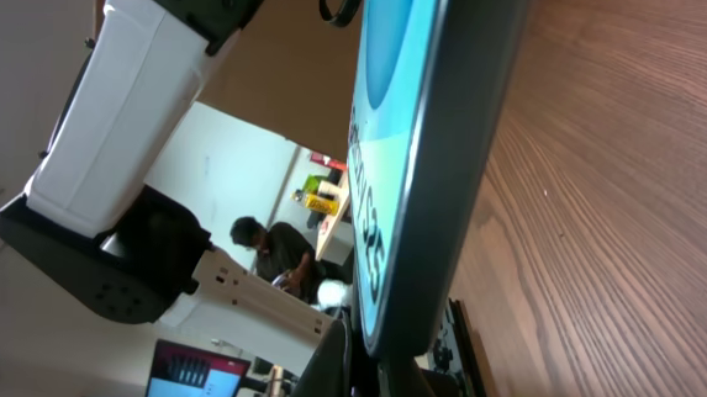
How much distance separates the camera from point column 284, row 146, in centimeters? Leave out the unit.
255.7
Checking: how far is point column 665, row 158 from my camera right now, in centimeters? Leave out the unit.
33.3
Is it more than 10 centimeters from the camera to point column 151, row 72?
Yep
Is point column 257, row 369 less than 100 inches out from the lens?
Yep
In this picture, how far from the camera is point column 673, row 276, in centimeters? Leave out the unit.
29.5
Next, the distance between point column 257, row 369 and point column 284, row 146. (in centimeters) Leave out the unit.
140.1
